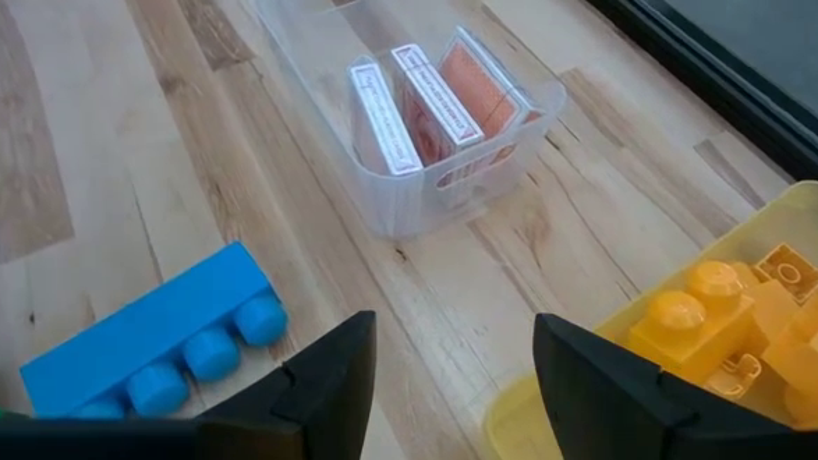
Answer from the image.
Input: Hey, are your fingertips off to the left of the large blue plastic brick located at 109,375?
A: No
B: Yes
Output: A
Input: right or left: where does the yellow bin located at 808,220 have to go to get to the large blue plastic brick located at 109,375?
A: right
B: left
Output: B
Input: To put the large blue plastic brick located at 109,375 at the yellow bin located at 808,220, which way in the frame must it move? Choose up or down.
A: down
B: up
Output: B
